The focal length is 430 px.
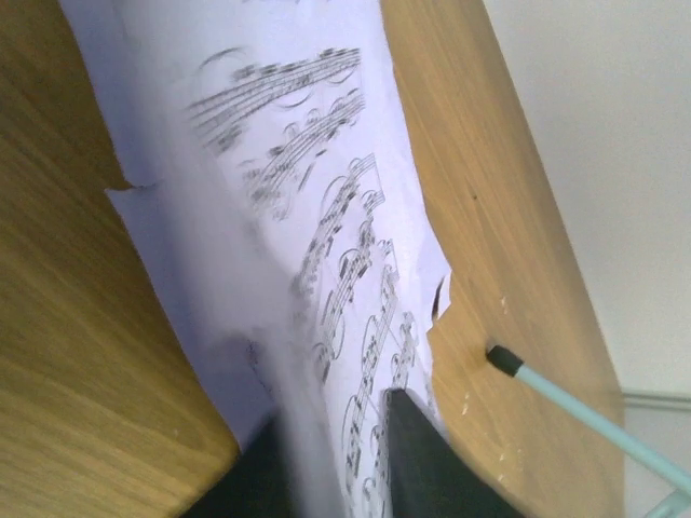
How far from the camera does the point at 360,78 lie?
248mm

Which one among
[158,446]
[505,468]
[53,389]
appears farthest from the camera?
[505,468]

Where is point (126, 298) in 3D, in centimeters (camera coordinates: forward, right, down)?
(13.9, -7.2, 1.2)

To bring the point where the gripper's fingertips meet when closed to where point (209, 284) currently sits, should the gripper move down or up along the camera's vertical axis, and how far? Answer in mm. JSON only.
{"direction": "up", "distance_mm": 27}

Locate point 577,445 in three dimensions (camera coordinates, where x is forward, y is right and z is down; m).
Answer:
(0.557, 0.309, 0.241)

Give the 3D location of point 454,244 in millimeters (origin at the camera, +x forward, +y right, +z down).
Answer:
(330, 86, -15)

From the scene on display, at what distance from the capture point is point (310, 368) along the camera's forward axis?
195 millimetres

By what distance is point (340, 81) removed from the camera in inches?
9.21

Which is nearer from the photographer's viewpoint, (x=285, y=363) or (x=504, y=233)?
(x=285, y=363)

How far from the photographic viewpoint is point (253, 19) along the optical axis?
0.609 feet

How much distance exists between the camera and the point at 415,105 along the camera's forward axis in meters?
0.305

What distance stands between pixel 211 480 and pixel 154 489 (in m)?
0.022

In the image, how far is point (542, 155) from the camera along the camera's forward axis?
56.6cm

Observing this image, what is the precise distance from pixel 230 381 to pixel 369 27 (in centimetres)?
22.3

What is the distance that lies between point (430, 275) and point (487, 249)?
4.62 inches

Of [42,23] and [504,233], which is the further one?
[504,233]

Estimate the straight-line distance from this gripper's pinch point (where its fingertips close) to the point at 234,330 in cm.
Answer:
7.6

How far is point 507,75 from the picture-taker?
0.486 meters

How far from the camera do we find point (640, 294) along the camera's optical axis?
0.682m

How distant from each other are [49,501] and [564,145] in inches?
23.90

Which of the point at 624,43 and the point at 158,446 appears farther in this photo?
the point at 624,43

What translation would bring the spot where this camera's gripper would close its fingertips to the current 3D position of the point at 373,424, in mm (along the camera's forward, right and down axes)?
(128, 15, 51)

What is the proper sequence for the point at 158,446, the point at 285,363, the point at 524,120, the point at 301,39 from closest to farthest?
the point at 158,446 → the point at 285,363 → the point at 301,39 → the point at 524,120

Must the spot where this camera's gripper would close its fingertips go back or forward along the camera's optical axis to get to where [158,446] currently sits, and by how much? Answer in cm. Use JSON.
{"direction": "forward", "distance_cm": 4.7}

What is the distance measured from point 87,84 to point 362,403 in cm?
18.1

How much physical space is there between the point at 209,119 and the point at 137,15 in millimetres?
40

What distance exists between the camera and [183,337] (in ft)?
0.477
